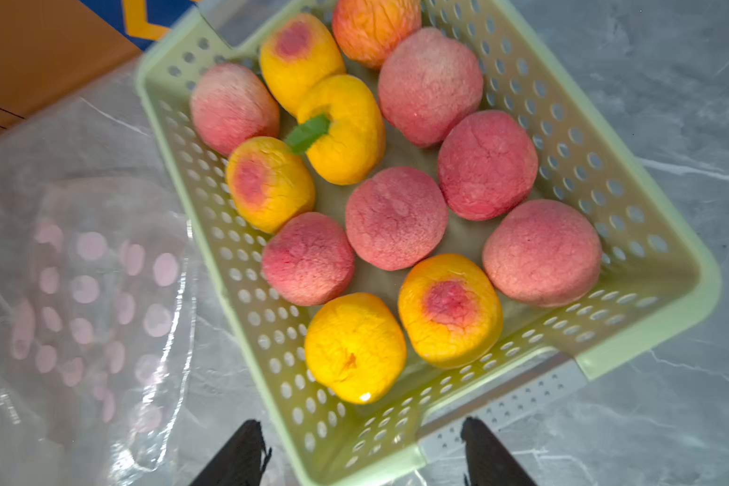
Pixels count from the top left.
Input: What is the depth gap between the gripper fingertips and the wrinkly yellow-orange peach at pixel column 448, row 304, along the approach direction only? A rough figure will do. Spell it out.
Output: three inches
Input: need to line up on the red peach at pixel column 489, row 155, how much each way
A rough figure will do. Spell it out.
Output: right three inches; up two inches
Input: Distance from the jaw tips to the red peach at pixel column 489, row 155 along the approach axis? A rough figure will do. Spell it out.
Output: five inches
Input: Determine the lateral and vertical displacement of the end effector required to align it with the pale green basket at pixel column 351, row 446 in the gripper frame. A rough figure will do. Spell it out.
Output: left zero inches; down four inches
